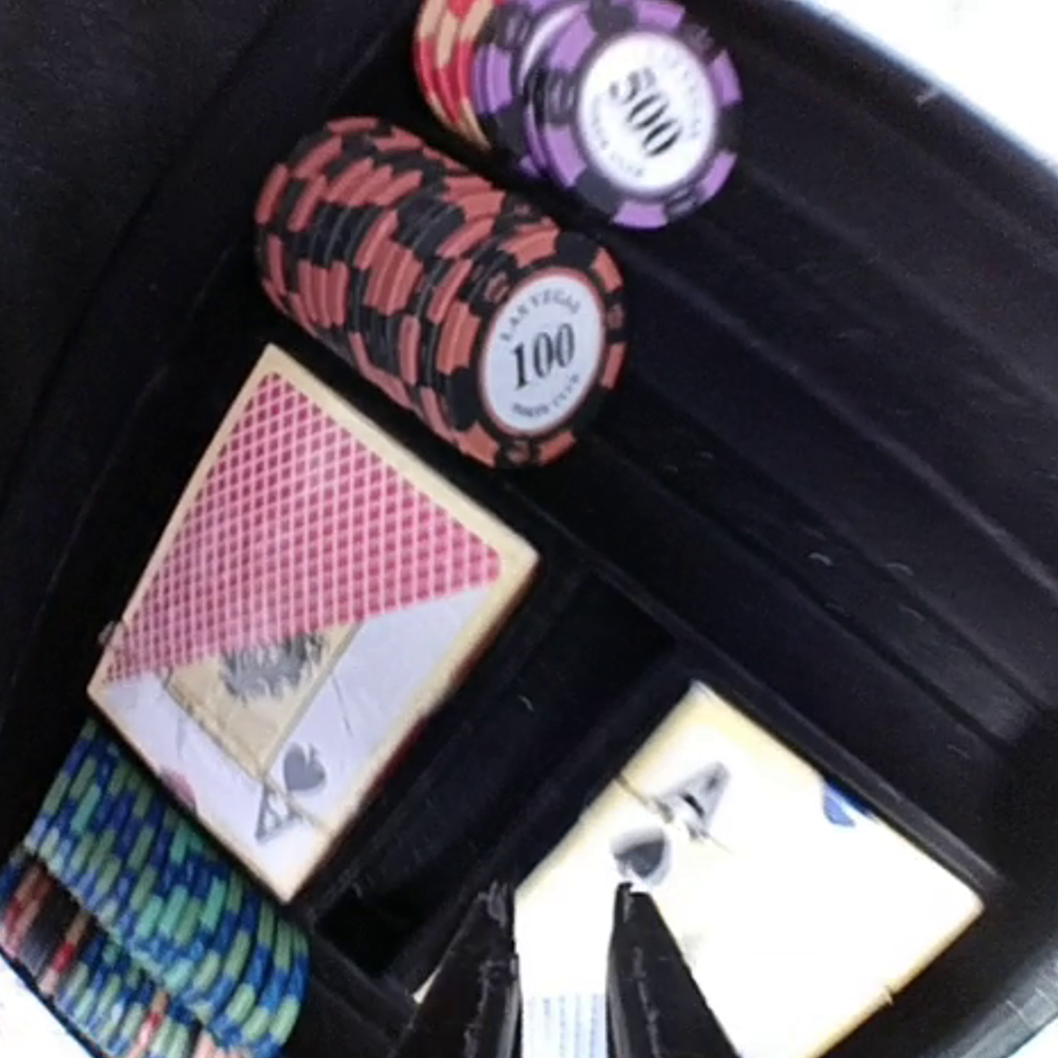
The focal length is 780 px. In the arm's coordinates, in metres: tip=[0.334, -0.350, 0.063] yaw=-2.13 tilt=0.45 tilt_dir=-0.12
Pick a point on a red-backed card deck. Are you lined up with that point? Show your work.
Red-backed card deck: pixel (324, 585)
Where the gripper would land: (603, 827)
Offset right in the image ~ -0.050 m
Offset up in the image ~ 0.040 m
Image right, in the arm's axes = (cos(yaw), sin(yaw)) = (cos(-2.13), sin(-2.13)) = (-0.531, -0.848)
Image up, in the arm's axes = (-sin(yaw), cos(yaw)) = (0.848, -0.531)
Move = offset right * image right + offset up * image up = -0.050 * (-0.531, -0.848) + 0.040 * (0.848, -0.531) = (0.060, 0.021) m
Target = tip + move = (0.334, -0.350) + (0.060, 0.021) = (0.394, -0.329) m
Distance to move = sqrt(0.060**2 + 0.021**2) = 0.064 m
Lined up (within 0.02 m)? 0.064 >= 0.02, so no
